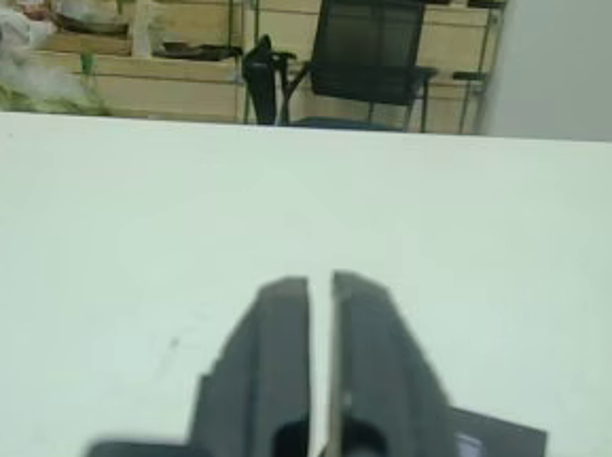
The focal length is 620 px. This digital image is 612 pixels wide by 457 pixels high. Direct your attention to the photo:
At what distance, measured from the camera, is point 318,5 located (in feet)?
7.75

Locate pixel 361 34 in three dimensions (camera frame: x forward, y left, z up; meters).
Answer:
(2.203, -0.182, 0.627)

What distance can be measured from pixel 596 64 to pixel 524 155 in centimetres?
216.1

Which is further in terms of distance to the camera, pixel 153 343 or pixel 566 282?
pixel 566 282

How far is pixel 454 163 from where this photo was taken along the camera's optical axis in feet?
1.84

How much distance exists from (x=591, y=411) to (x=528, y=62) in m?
2.52

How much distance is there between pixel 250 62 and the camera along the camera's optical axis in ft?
7.26

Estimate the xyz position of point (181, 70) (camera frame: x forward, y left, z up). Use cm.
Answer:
(227.9, 42.8, 53.0)

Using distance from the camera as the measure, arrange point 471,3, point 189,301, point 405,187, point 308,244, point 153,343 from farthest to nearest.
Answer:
point 471,3, point 405,187, point 308,244, point 189,301, point 153,343

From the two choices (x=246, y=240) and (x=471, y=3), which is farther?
(x=471, y=3)

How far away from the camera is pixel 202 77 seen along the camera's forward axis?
2.29 meters

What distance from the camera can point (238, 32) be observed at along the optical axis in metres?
2.41

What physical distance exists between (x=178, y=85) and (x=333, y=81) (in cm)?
53.6

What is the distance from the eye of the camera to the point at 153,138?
59.1cm

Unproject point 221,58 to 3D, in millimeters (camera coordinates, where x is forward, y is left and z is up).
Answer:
(2315, 294, 580)

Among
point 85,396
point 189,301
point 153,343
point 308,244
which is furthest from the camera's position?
point 308,244

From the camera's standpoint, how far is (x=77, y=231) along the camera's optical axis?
353 mm

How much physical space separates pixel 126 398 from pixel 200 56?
7.388 feet

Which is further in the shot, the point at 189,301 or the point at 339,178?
the point at 339,178

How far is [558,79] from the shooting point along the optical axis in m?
2.53

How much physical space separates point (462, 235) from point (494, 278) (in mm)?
60

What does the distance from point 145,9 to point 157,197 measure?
2158 millimetres

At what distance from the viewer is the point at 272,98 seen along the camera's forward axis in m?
2.21
